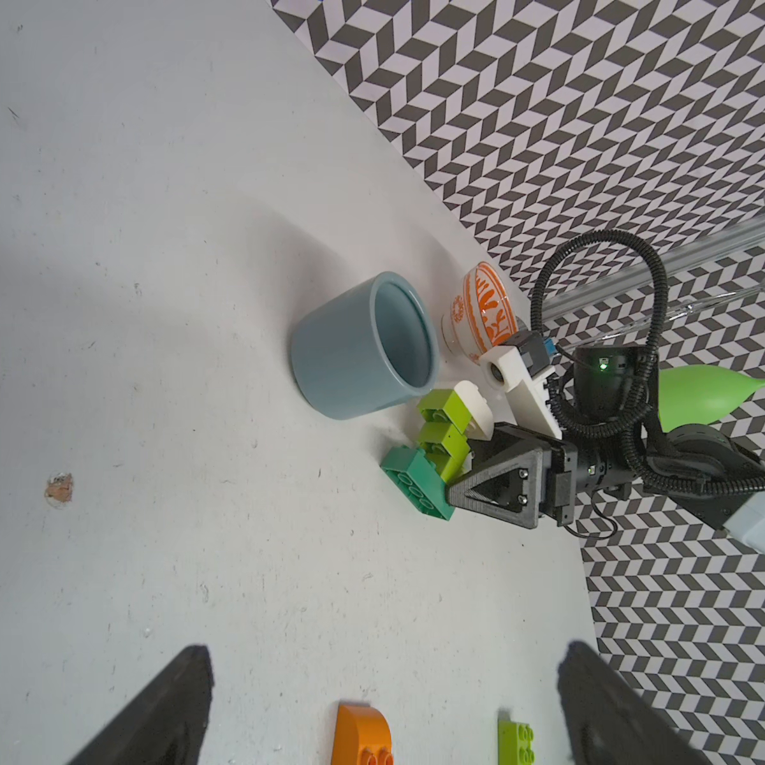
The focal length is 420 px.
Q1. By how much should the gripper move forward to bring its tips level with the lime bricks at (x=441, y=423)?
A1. Approx. 0.256 m.

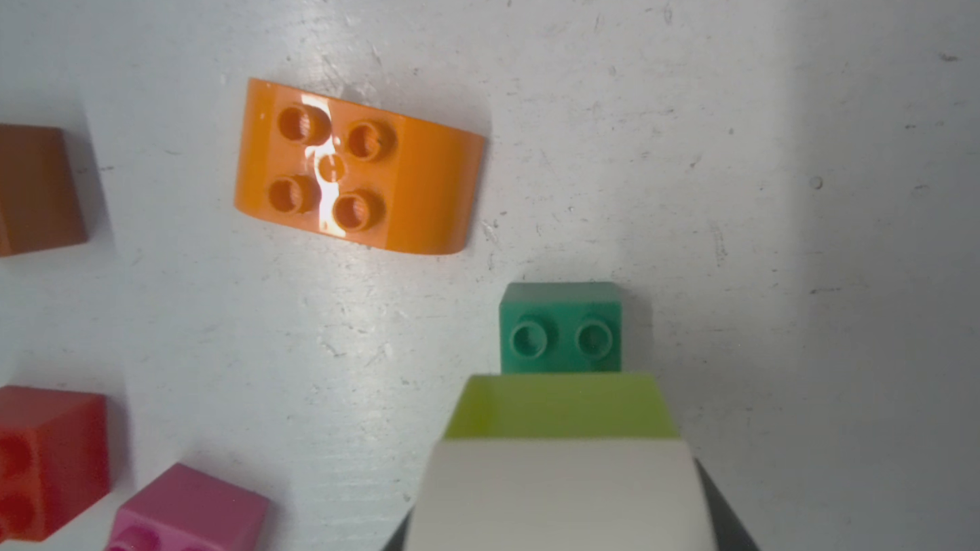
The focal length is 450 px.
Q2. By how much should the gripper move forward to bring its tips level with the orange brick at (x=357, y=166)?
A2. Approx. 0.045 m.

